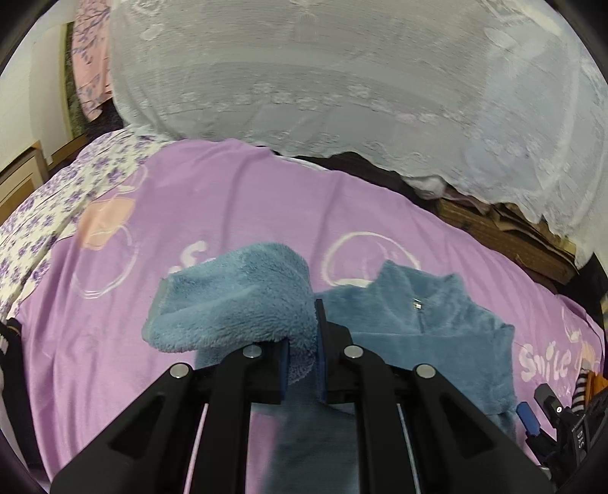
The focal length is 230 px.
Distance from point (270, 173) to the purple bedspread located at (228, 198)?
0.110 m
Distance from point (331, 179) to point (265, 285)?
0.409 m
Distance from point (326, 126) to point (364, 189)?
0.188 m
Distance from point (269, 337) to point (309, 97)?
0.541 m
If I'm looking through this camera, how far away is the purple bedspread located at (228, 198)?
0.389 m
